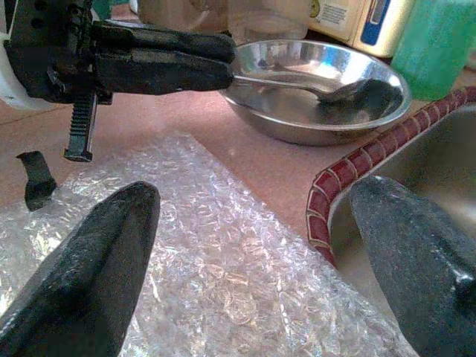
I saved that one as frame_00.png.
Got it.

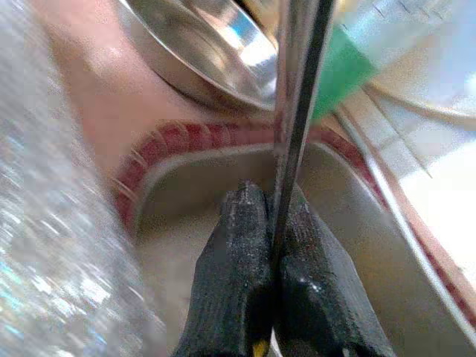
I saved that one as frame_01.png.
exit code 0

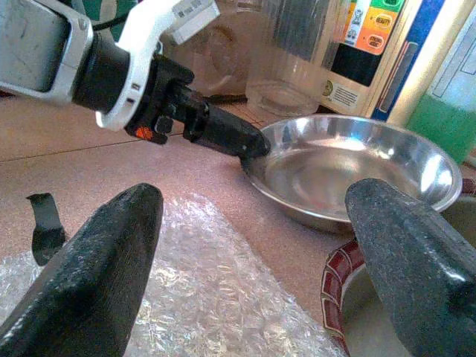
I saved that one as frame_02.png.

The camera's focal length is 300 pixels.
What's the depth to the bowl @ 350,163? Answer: About 28.7 cm.
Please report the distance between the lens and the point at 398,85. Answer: I'd estimate 29.8 cm.
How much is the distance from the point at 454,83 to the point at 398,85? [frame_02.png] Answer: Close to 5.2 cm.
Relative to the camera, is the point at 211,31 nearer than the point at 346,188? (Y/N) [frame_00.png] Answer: N
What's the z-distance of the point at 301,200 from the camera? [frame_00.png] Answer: About 18.9 cm.
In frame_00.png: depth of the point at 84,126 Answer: The depth is 17.3 cm.
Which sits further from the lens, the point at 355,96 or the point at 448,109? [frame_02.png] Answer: The point at 355,96 is further.
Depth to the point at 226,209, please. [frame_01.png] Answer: The depth is 7.5 cm.
